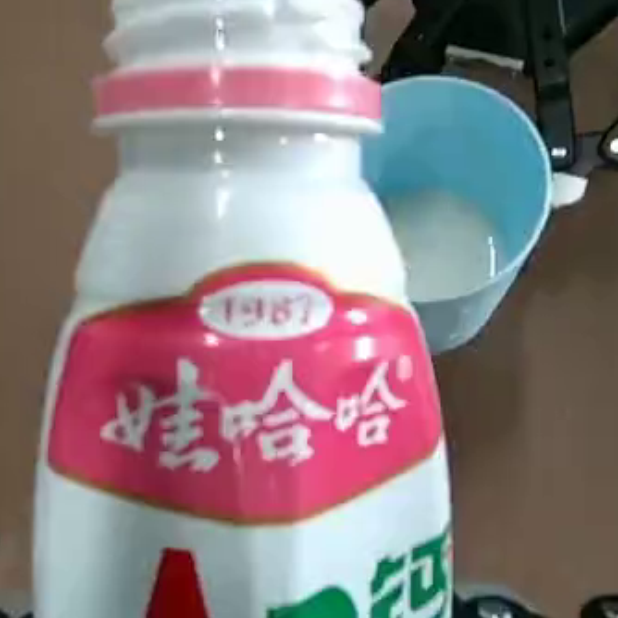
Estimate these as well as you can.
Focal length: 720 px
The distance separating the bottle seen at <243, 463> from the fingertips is 3 in.
